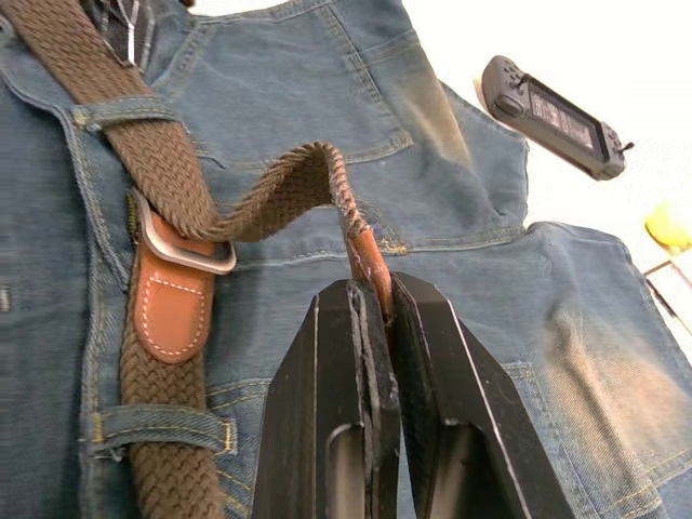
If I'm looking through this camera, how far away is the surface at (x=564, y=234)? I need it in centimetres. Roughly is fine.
38 cm
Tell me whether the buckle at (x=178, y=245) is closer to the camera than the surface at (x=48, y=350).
nope
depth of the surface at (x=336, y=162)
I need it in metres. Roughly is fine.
0.12 m
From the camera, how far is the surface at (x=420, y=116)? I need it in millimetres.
348 mm
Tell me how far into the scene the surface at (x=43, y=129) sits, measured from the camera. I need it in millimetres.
180 mm
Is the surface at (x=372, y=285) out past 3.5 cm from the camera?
yep
